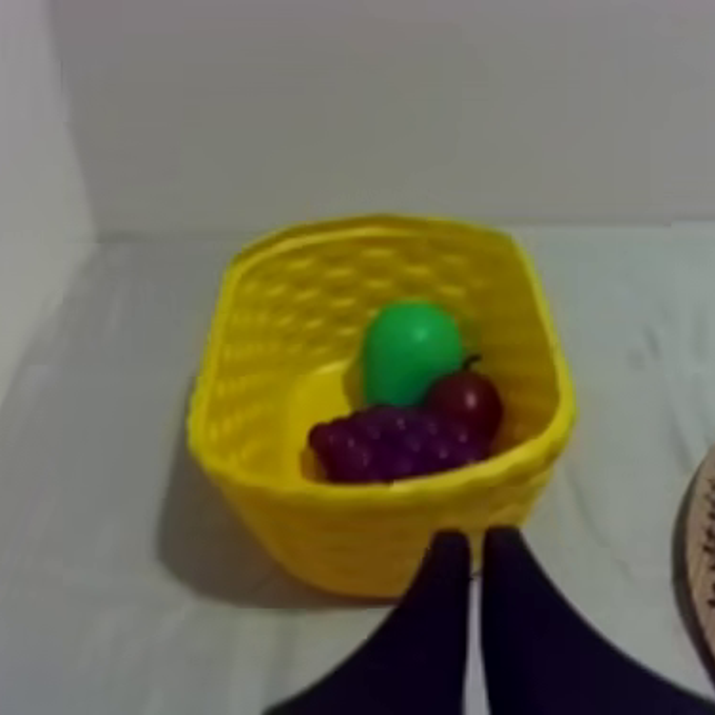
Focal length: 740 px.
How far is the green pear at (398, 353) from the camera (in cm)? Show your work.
Physical size ≈ 6.7 cm
Endpoints: (362, 353), (466, 353)
Size in the image = 466 - 362 = 104 px
Distance = focal length × physical size / size in the image = 740 × 6.7 / 104 = 47.7 cm
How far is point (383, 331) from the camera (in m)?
0.467
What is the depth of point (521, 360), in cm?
42.6
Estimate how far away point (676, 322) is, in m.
0.566
